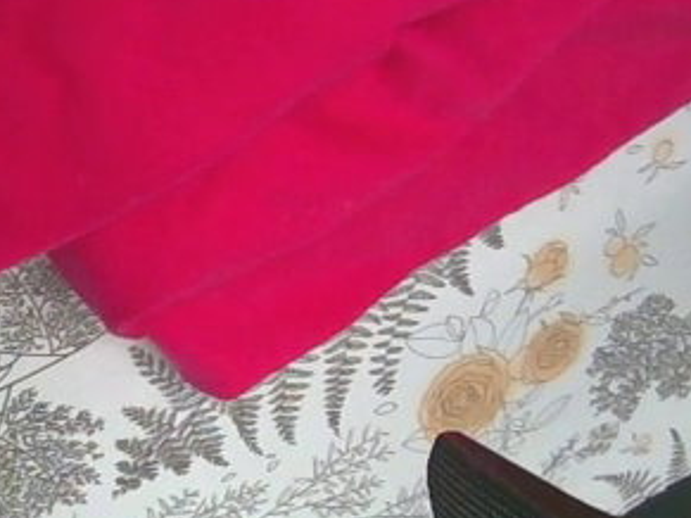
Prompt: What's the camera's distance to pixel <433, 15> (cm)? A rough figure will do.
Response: Pixel <433, 15> sits about 24cm away.

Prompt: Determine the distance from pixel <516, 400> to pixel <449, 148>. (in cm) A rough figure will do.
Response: 14cm or so.

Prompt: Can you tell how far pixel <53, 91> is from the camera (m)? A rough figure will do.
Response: Close to 0.18m.

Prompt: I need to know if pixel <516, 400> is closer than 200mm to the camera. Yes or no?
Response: No

